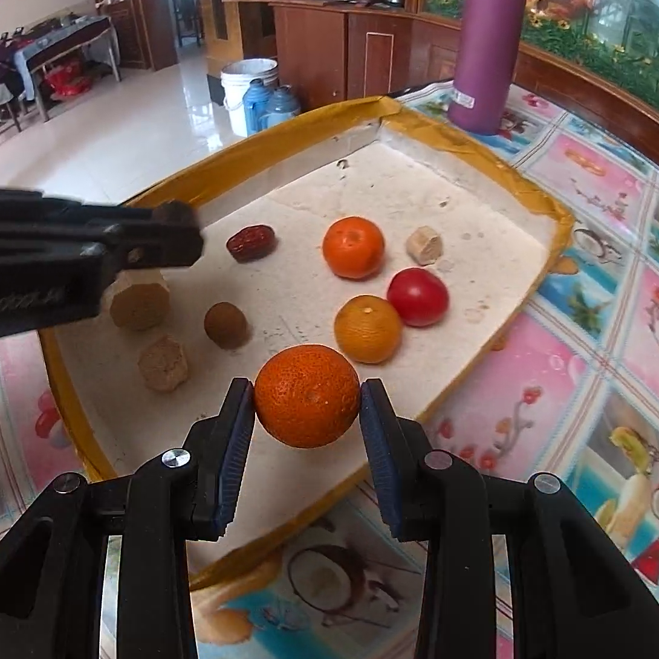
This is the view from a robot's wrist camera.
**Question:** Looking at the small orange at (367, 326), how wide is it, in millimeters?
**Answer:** About 32 mm.

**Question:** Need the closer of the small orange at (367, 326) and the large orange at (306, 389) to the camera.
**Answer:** The large orange.

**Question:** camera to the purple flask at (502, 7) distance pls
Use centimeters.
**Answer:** About 23.1 cm.

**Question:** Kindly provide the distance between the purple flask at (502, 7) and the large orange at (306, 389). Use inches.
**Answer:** About 14.5 in.

